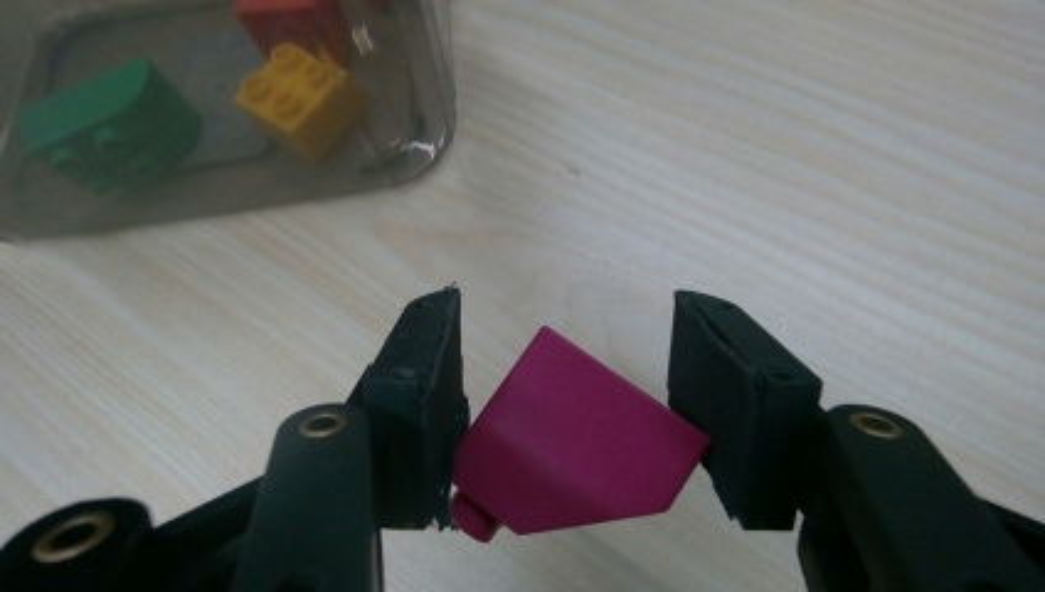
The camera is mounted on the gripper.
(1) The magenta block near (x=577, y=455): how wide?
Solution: 2.9 centimetres
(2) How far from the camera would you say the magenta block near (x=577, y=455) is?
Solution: 8.6 centimetres
